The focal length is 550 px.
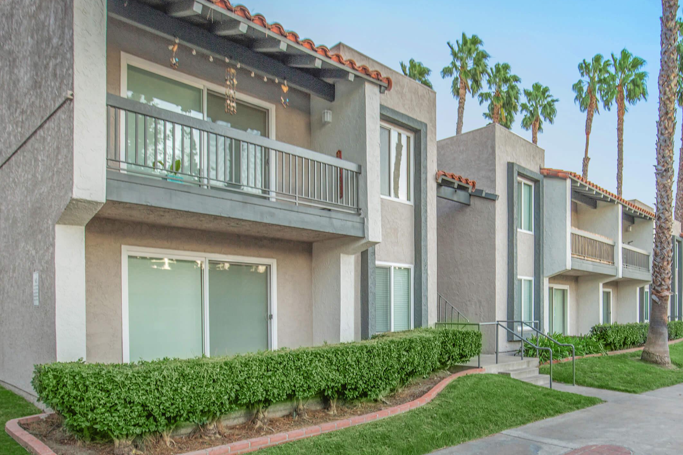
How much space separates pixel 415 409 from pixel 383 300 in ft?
12.1

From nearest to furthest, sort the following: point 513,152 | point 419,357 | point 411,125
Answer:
point 419,357, point 411,125, point 513,152

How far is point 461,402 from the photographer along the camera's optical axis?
29.9ft

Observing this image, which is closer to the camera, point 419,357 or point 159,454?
point 159,454

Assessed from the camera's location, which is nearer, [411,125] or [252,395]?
[252,395]

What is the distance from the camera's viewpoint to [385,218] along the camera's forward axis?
483 inches

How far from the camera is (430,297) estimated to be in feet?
43.2

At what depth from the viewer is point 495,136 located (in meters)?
15.8

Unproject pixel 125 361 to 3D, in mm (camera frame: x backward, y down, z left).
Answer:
(-8267, 1984, 3213)

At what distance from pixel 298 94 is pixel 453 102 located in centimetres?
2439

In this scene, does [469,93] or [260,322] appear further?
[469,93]

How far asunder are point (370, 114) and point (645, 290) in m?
22.4

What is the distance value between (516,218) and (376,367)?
9.11 m

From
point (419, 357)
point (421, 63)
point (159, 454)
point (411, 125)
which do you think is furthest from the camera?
point (421, 63)

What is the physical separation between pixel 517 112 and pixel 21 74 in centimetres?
3146

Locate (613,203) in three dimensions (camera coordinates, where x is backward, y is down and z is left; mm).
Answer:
(-22025, -972, -11045)

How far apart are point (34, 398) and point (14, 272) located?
1.92 m

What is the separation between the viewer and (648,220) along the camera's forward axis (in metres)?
26.4

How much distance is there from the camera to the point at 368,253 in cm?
1152

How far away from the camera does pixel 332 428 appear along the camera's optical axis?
25.2 feet

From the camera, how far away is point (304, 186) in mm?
10594

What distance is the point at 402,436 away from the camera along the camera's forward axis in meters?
7.42

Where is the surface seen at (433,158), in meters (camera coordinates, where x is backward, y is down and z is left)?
(-13.53, -1.70, -2.29)
